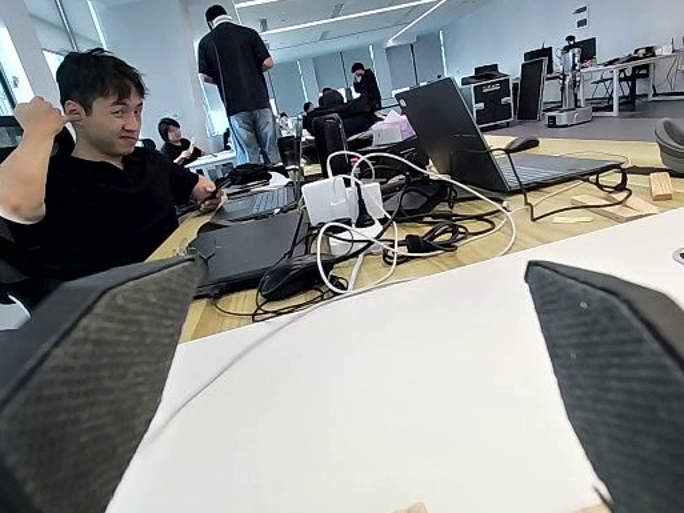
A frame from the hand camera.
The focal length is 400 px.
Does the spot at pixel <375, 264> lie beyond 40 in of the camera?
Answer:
No
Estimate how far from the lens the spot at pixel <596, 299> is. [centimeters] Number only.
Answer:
6.6
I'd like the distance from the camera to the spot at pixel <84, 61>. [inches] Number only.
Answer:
39.0
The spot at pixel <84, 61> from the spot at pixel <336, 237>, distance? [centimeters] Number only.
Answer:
80.9
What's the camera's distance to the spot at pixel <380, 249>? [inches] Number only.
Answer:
25.3
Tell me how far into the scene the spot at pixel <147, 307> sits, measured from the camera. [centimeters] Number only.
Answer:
7.7
